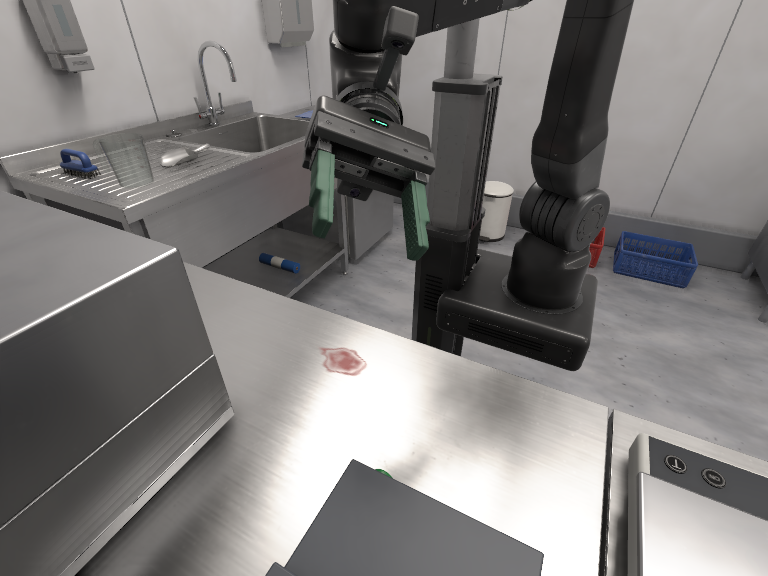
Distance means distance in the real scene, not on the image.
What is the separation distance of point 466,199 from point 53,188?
51.67 inches

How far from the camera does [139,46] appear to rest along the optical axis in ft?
5.365

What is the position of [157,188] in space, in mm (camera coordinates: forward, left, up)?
(1276, 731, 321)

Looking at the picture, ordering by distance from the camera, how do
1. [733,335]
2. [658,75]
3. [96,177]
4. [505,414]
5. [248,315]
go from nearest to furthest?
1. [505,414]
2. [248,315]
3. [96,177]
4. [733,335]
5. [658,75]

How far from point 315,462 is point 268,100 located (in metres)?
2.350

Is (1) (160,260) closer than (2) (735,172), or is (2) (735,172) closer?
(1) (160,260)

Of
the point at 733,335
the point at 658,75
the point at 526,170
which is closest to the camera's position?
the point at 733,335

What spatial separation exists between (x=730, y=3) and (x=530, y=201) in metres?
2.310

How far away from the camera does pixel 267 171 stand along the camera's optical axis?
5.270 ft

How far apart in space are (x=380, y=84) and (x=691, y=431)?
1.878m

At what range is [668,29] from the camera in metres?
2.136

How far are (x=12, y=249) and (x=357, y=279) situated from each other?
2080mm

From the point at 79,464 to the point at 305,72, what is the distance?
2.701m

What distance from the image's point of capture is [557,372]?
1823 mm

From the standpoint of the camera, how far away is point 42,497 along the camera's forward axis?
1.098ft

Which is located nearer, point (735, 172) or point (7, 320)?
point (7, 320)

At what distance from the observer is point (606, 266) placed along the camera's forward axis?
101.92 inches

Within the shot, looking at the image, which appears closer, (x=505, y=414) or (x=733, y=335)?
(x=505, y=414)

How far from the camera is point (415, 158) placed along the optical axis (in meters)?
0.350

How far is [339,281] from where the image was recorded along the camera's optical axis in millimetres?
2437

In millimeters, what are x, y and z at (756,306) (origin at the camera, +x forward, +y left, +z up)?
(2239, -2111, -105)

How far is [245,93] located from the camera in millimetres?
2176

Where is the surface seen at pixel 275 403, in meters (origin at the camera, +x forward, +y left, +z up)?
(0.567, 0.156, -0.166)
